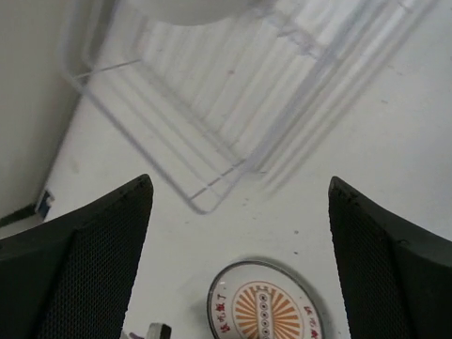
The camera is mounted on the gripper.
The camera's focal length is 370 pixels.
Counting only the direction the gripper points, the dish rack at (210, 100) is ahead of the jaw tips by 12.3 inches.
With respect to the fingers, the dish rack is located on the left.
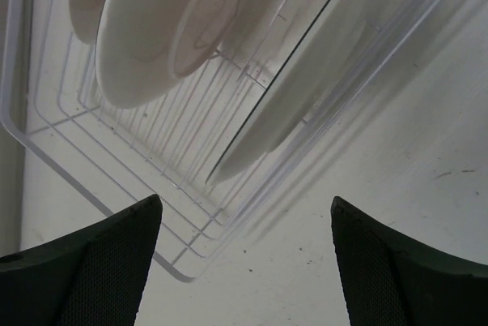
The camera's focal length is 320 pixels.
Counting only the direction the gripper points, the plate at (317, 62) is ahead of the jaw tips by 2.2 inches.
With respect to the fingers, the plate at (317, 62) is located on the right.
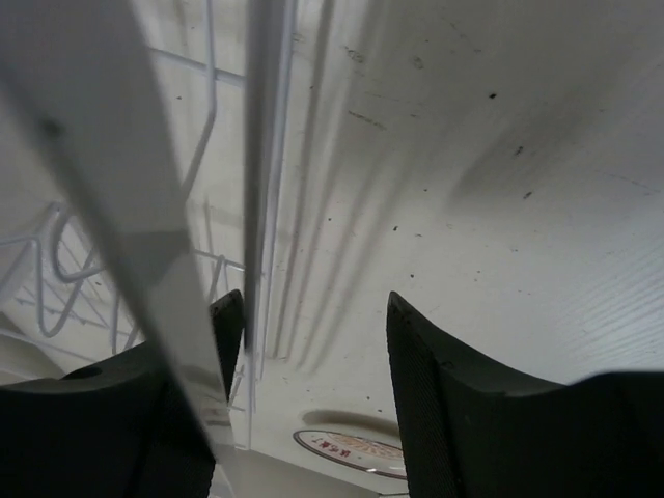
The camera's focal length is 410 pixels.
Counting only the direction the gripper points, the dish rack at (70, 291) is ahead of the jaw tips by 5.0 inches.
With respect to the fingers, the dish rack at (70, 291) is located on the left.
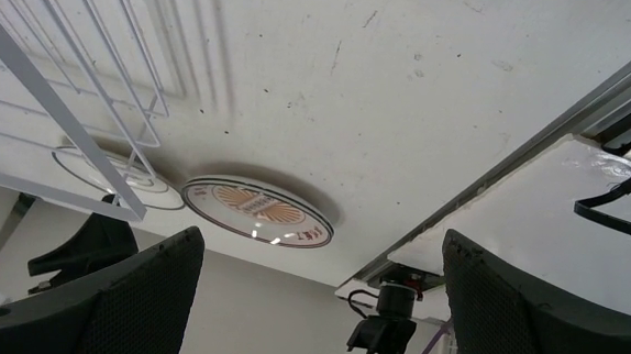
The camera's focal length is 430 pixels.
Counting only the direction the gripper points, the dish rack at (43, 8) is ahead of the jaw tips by 8.8 inches.
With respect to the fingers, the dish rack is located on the left.
